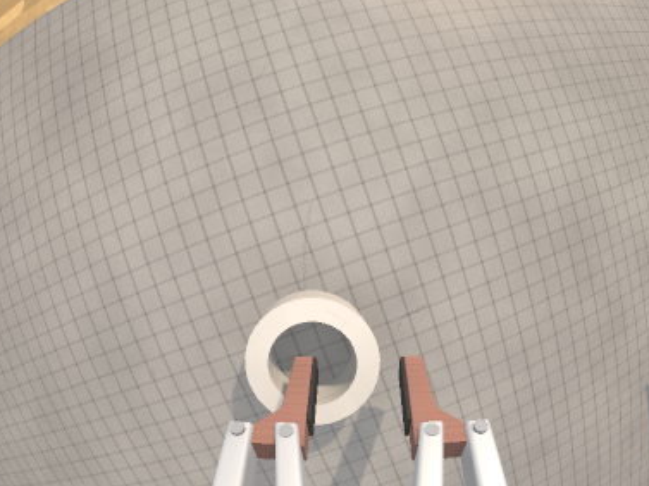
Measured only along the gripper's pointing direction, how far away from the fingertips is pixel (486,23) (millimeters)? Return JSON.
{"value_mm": 93}
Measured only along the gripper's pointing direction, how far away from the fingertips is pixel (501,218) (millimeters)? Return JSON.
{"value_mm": 48}
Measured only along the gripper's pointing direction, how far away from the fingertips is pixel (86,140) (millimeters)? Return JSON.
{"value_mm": 47}
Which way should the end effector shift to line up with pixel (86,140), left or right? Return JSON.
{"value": "left"}
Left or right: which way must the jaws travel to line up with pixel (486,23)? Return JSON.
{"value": "right"}
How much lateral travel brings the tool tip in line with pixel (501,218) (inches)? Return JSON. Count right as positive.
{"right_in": 2.4}
